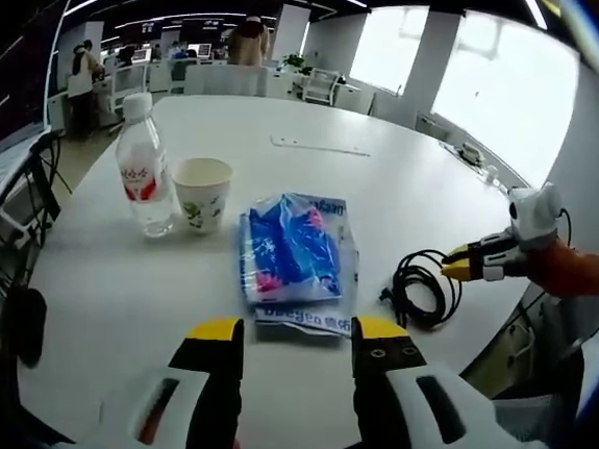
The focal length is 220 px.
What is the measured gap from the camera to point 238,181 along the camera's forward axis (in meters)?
0.368

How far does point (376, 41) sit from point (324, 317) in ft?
15.225

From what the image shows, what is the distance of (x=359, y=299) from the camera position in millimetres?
246

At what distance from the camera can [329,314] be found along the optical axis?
0.712ft

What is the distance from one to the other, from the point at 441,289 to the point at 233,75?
1175 millimetres

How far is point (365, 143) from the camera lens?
2.289 feet

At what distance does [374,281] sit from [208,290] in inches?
7.99

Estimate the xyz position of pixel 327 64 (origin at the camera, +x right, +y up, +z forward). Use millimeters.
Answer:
(687, 3881, 4269)

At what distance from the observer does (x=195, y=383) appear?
0.050 metres

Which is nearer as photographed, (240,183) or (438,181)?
(240,183)

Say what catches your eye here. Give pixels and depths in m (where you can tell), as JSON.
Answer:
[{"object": "white round table", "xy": [396, 182], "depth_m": 0.514}, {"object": "blue plastic packet", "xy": [294, 251], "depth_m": 0.225}, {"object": "paper cup", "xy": [202, 193], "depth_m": 0.218}, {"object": "water bottle", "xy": [144, 168]}]

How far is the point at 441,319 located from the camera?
22.8 centimetres

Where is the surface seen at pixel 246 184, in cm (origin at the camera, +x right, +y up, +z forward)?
(-9.1, 6.8, 36.6)

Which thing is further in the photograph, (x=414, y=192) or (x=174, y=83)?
(x=174, y=83)

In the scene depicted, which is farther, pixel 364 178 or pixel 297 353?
pixel 364 178

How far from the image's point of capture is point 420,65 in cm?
217.6

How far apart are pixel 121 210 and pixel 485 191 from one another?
134.4 cm

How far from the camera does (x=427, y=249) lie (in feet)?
1.063
